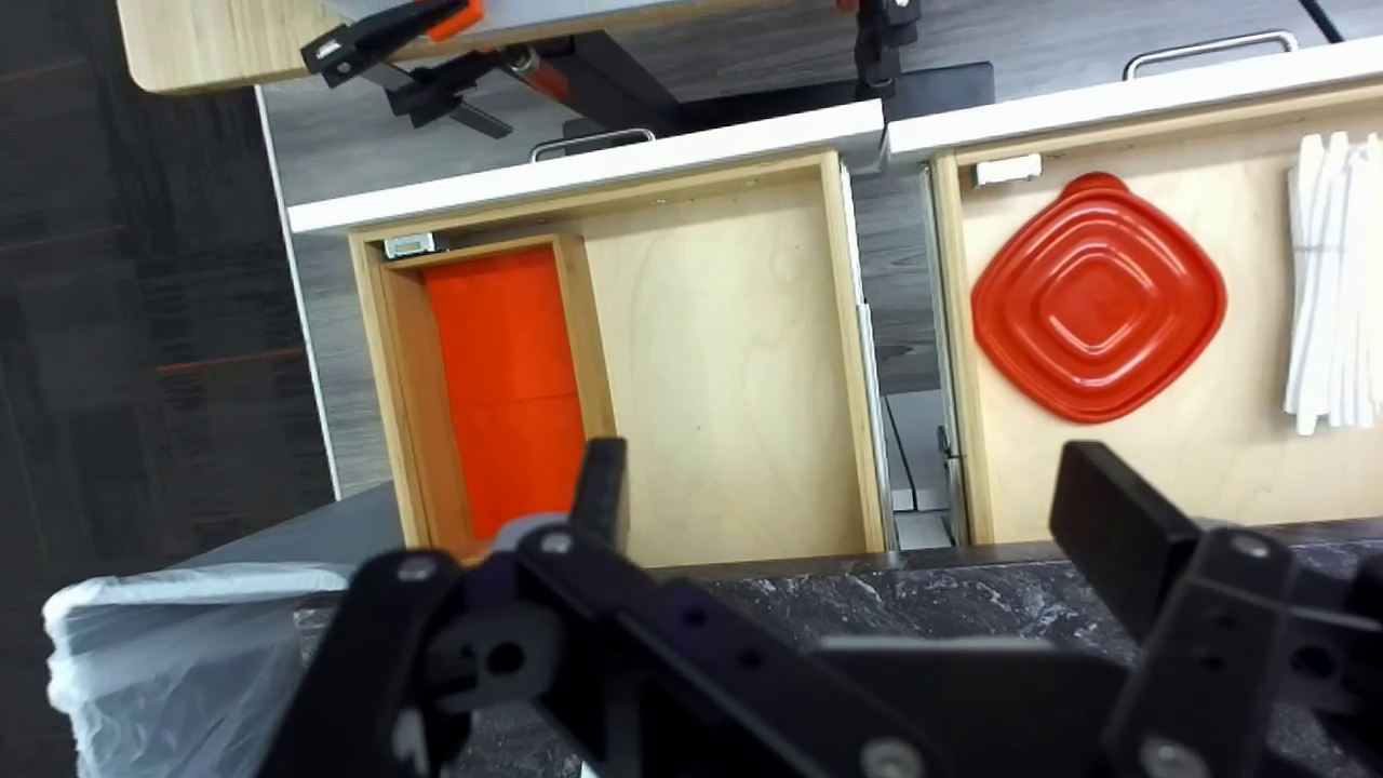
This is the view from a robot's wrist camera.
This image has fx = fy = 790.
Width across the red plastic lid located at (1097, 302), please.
16.2 centimeters

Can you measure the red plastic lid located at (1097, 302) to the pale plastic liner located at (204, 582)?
87.9 centimeters

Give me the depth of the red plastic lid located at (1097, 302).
59.9 centimeters

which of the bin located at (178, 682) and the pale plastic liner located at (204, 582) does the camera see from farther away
the bin

